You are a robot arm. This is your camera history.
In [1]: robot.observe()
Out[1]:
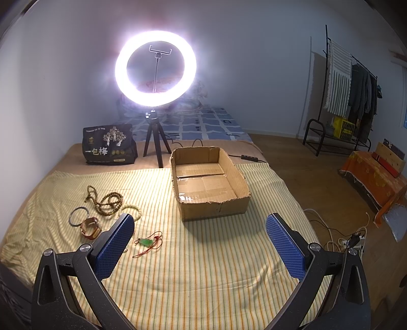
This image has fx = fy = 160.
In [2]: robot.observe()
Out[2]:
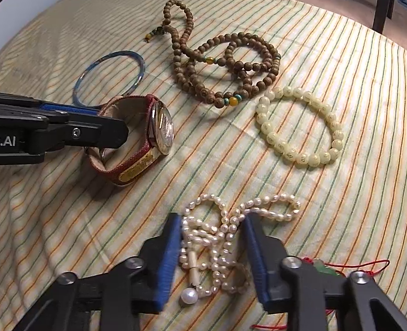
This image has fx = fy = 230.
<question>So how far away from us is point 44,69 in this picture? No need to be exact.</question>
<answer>Approximately 202 millimeters</answer>
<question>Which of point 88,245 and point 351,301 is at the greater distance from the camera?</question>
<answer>Point 88,245</answer>
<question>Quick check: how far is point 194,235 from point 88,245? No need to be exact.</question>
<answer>Approximately 65 millimeters</answer>
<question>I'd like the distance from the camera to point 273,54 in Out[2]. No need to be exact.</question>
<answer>Approximately 168 millimeters</answer>
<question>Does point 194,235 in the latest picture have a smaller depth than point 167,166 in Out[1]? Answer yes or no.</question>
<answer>Yes</answer>
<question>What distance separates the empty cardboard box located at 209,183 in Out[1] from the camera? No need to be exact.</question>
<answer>Approximately 464 millimeters</answer>
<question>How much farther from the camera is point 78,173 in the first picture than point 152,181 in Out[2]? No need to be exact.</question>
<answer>343 millimeters</answer>
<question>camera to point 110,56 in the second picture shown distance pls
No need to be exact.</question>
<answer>Approximately 193 millimeters</answer>
